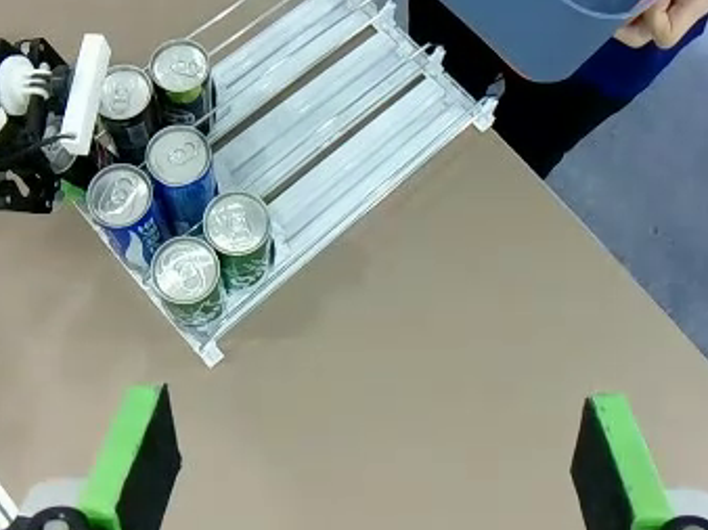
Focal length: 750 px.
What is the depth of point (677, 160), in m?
1.854
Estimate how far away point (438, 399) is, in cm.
67.2
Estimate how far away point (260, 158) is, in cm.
72.7
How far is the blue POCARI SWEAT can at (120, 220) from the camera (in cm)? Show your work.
Physical size ≈ 4.6 cm
Edge pixels: (104, 233), (151, 197)
Apparent size = √((151 − 104)² + (233 − 197)²) = 59 px
Distance = focal length × physical size / apparent size = 750 × 4.6 / 59 = 58.5 cm
